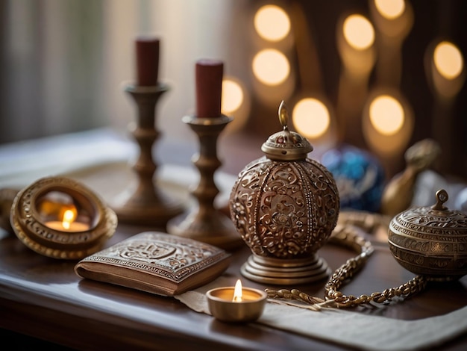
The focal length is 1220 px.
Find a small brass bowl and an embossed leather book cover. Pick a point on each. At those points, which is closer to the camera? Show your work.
Small brass bowl: pixel (54, 222), depth ≈ 124.2 cm
Embossed leather book cover: pixel (157, 263), depth ≈ 111.3 cm
Compare the depths: 111.3 < 124.2
Closer to the camera: embossed leather book cover
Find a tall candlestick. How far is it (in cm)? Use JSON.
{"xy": [207, 166], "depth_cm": 123.8}
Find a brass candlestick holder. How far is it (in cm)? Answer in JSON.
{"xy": [145, 166], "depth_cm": 133.1}
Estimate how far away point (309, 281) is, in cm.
113.5
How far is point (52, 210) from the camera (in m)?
1.265
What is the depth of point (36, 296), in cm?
110.7
